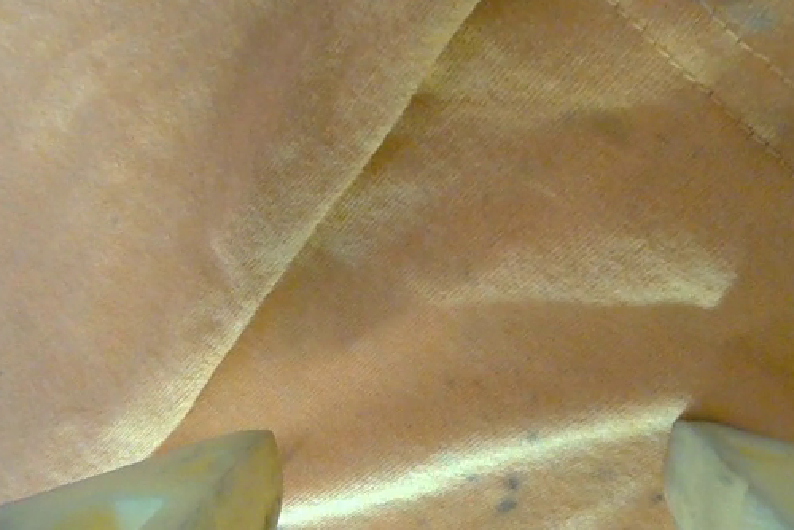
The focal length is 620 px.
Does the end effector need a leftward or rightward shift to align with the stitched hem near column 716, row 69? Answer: Right for the stitched hem near column 716, row 69.
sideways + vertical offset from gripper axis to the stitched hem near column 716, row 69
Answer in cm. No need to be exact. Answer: Shift 3 cm right and 6 cm up.
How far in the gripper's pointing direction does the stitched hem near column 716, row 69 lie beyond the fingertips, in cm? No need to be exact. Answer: 1 cm forward.
